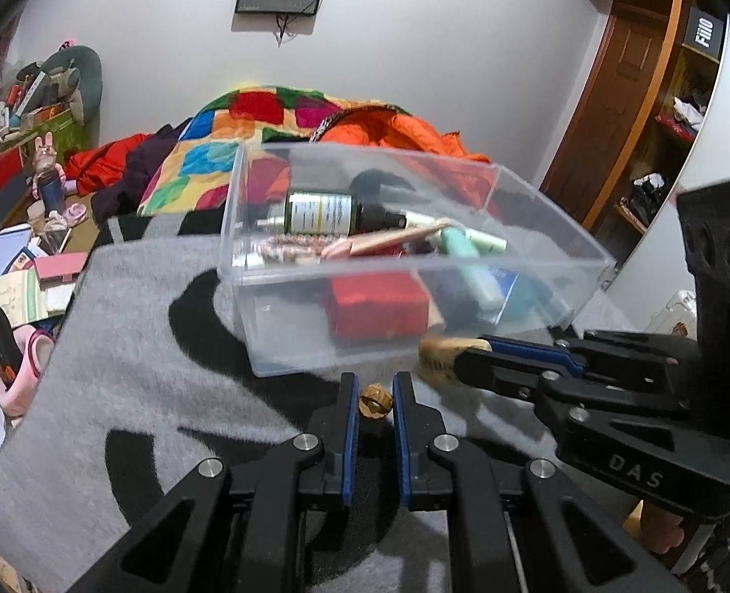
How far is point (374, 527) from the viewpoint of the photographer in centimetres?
10.5

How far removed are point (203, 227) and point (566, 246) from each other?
0.318 m

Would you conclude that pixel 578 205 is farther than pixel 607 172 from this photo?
Yes

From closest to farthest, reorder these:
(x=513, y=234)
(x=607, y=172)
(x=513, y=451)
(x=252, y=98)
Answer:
(x=513, y=451) < (x=513, y=234) < (x=252, y=98) < (x=607, y=172)

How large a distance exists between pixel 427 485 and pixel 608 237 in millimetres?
1741

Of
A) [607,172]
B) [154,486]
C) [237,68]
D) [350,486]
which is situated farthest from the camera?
[607,172]

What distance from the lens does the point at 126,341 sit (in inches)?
5.74

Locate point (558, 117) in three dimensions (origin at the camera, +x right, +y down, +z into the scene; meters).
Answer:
(1.462, -1.392, 1.761)

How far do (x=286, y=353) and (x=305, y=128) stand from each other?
0.744 metres

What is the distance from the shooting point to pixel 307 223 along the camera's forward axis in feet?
0.700

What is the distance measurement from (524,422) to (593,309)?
18.7 centimetres

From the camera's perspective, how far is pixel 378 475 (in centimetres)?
12.5

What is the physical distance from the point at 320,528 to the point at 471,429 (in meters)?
0.093

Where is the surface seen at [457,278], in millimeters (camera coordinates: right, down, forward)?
(43, -8, 140)

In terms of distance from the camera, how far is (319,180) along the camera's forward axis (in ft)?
0.802

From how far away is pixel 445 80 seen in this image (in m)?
1.500

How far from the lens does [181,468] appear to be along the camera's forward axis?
0.107 m

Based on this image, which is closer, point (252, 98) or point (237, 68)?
point (252, 98)

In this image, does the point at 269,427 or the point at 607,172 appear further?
the point at 607,172

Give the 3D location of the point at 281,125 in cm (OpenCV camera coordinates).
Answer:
(-21.8, -43.8, 69.9)

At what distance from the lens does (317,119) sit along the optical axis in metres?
0.740

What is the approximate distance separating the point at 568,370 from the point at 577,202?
2.298 m

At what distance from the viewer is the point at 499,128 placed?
1.808 metres
